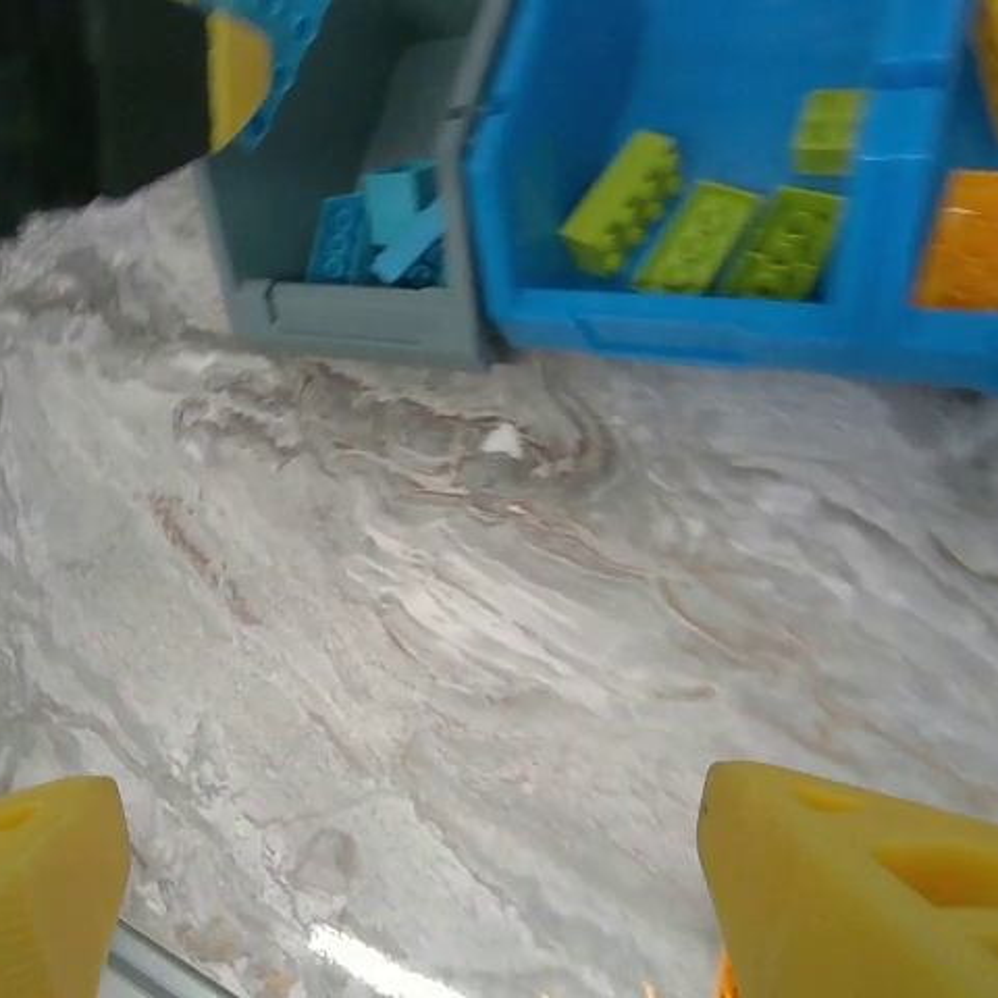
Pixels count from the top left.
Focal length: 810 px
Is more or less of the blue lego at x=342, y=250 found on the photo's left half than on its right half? More
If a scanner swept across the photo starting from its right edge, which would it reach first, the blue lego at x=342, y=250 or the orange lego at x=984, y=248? The orange lego
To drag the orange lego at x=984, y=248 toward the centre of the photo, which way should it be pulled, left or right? Left
